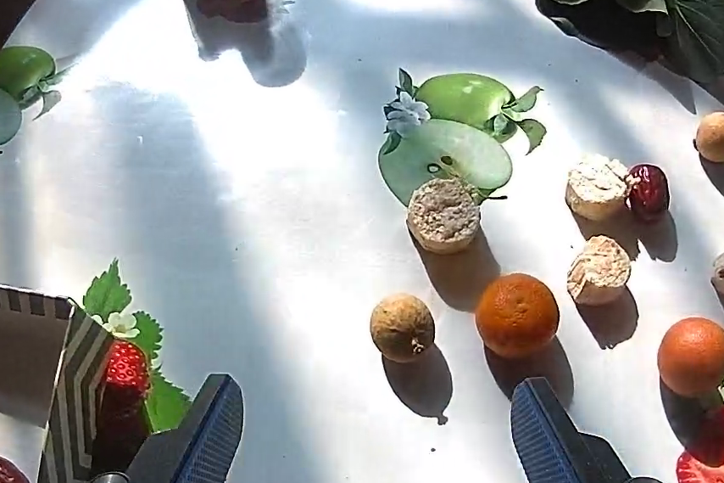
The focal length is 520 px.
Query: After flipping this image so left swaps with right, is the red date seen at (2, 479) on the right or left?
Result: right
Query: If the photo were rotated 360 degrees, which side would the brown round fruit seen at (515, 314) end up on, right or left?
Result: right
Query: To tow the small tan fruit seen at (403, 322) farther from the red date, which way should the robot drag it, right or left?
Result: right
